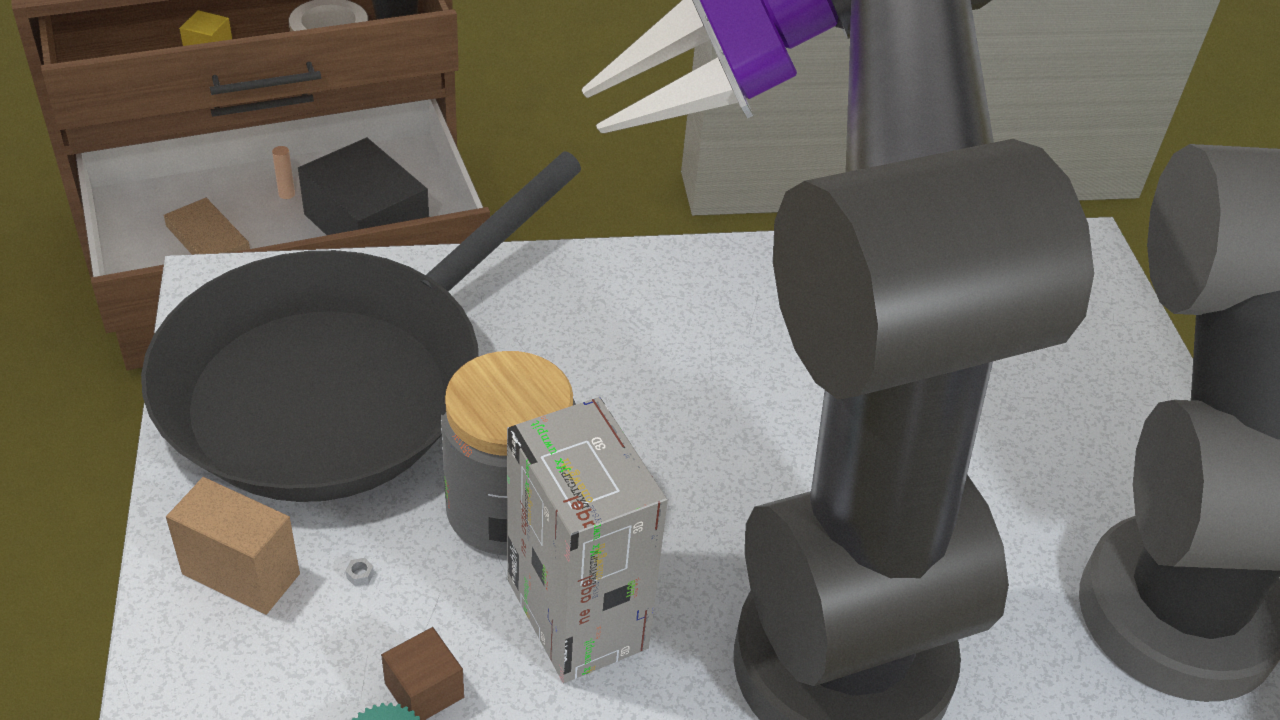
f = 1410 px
As the crow flies, the pan located at 321,362 to the nut located at 358,566 is 0.196 metres.
As the crow flies, the box located at 234,545 to point 1095,320 is 0.715 metres.
As the crow flies, point 1191,571 to point 69,364 is 1.827 metres.
